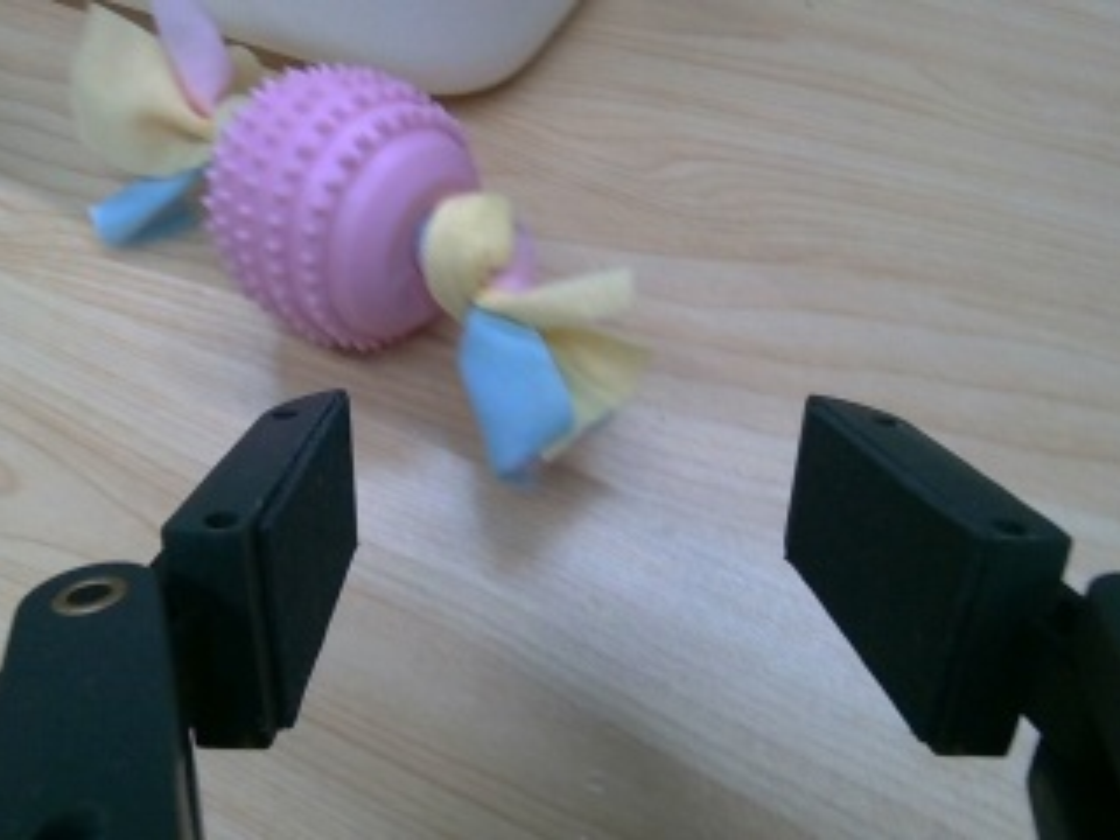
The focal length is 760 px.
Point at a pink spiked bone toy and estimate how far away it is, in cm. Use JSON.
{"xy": [365, 236], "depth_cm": 14.0}
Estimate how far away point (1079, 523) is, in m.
0.157
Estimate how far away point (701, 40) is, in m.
0.247
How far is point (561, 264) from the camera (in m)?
0.195
